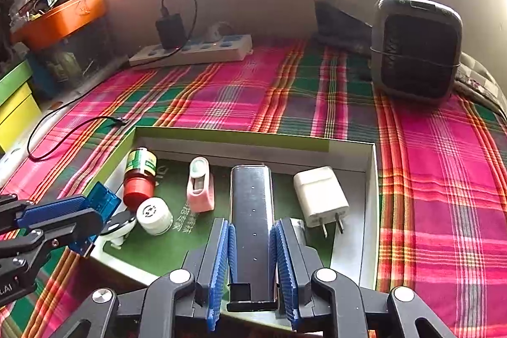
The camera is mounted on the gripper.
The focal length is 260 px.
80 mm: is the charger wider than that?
Nope.
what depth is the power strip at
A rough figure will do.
438 mm.
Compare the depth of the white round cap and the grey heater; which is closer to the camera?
The white round cap.
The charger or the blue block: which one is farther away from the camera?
The charger.
